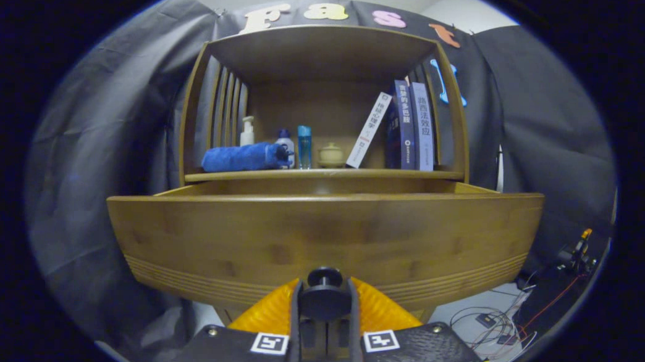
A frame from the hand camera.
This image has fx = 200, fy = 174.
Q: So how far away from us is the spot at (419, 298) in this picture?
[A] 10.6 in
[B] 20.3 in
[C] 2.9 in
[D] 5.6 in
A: D
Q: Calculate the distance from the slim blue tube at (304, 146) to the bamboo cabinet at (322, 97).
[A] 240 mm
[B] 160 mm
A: A
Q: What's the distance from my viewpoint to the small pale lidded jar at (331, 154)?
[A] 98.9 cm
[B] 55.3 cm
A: B
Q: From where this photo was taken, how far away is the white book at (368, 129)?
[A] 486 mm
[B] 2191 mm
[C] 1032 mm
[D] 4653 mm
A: A
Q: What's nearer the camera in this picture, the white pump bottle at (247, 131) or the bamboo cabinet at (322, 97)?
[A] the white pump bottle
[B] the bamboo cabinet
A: A
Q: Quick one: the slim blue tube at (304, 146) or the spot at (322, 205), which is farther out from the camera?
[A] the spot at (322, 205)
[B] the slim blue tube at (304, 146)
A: B
